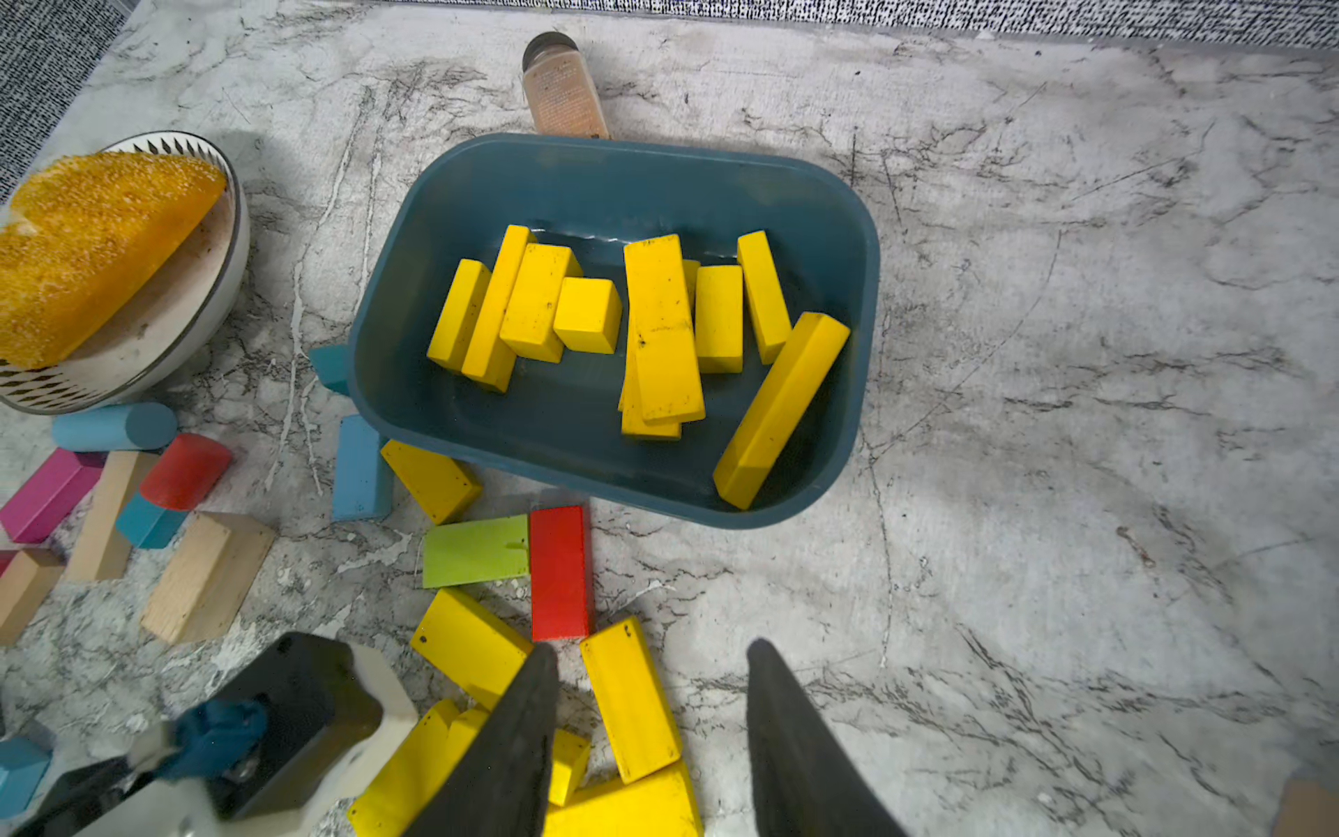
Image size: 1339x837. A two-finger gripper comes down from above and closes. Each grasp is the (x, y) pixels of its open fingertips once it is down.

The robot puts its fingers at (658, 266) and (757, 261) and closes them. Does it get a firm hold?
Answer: No

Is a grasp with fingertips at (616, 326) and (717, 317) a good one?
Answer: Yes

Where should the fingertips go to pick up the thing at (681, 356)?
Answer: [[612, 363], [716, 345]]

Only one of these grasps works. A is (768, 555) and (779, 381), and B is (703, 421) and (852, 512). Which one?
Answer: B

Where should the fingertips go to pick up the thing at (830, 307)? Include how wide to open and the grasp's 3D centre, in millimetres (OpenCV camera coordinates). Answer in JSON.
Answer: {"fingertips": [[723, 407], [878, 439]], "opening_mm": 70, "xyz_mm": [68, 7, 219]}

